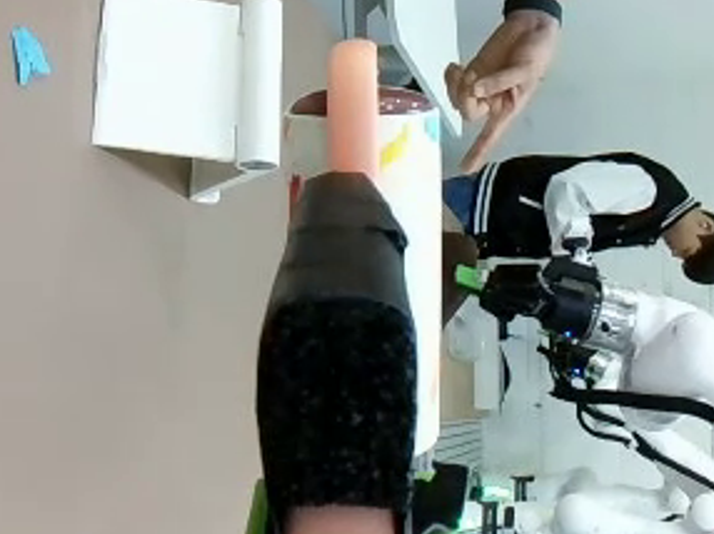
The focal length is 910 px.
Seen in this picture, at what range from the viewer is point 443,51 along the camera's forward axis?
172.8 cm

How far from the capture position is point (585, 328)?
1.094 meters

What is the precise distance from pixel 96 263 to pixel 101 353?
0.168 feet

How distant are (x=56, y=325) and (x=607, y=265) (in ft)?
12.295

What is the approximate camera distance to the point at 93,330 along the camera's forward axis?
1.607ft

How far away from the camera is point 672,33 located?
11.979 feet

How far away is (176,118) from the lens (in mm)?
512

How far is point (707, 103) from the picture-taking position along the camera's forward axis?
3.900 m

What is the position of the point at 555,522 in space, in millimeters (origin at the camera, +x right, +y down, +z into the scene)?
(507, 645, 2199)

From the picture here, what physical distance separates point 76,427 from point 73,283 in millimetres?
79

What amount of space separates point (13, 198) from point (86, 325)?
0.092 meters

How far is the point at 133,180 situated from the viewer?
1.770 feet

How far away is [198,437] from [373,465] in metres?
0.538

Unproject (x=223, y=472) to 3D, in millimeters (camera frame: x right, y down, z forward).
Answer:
(-96, 151, 647)

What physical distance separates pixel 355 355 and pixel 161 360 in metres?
0.492

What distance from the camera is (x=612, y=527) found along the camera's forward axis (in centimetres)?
213.6

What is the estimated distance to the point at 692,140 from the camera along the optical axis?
390.1 centimetres

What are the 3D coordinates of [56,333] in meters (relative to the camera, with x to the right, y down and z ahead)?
(-0.157, 0.035, 0.455)
